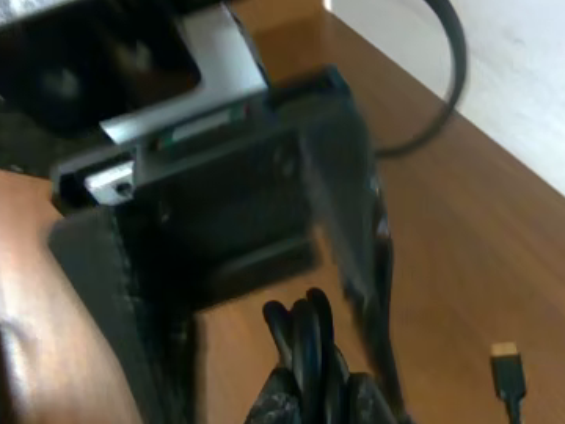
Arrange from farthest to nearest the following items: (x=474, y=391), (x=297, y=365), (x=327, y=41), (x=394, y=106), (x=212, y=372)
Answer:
1. (x=327, y=41)
2. (x=394, y=106)
3. (x=212, y=372)
4. (x=474, y=391)
5. (x=297, y=365)

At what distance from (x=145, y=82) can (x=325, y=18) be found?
1.04 m

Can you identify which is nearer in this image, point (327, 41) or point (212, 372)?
point (212, 372)

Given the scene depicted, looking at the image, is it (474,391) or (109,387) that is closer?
(474,391)

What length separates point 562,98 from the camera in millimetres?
633

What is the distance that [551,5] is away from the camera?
0.60 m

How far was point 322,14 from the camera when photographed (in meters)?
1.12

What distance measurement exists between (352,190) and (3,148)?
7.06 inches

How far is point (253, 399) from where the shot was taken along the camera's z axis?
543mm

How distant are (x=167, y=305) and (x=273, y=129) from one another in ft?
0.21

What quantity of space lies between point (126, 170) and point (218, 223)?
0.03 meters

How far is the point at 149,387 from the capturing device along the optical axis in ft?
0.42

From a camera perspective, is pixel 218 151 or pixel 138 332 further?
pixel 218 151

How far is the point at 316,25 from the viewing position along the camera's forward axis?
1.09m

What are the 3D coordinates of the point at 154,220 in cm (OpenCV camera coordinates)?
(-4.0, 0.3, 16.8)

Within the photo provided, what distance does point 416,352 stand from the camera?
0.56m

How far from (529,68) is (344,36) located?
18.42 inches

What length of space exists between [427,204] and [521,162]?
178mm

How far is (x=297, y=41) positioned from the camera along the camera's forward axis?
3.442 feet

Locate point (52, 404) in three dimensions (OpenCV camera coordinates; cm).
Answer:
(-24.2, 20.5, 56.3)

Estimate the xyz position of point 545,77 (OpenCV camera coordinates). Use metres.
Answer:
(0.351, -0.180, 0.648)

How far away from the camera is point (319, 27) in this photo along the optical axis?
1085mm

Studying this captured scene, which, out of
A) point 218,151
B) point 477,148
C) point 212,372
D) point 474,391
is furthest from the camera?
point 477,148
